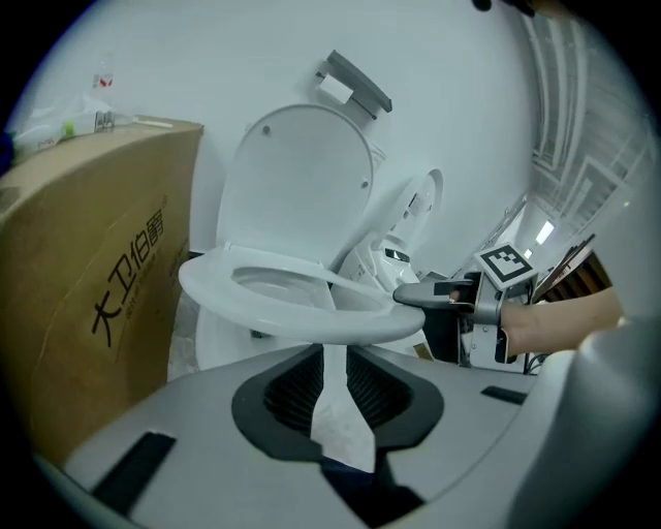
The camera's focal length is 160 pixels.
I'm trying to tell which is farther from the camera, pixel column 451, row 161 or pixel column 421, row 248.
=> pixel column 421, row 248
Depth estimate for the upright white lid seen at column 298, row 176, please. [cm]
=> 32.6 cm
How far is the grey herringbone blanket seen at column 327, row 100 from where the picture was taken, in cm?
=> not visible
